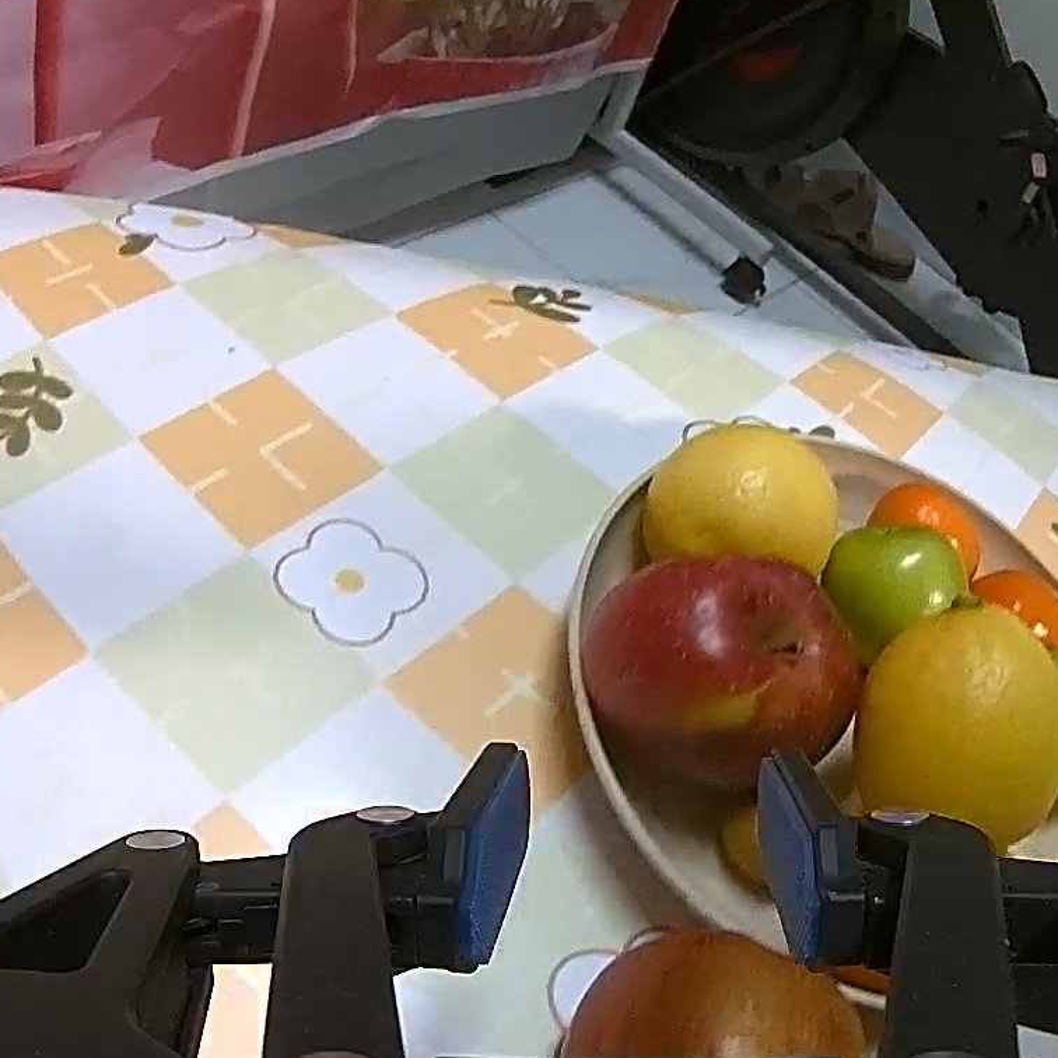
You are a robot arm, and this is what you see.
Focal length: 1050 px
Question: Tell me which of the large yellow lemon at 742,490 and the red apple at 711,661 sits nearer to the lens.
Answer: The red apple

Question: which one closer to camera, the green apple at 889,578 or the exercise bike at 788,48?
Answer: The green apple

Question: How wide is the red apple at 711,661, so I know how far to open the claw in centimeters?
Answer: 6.7 cm

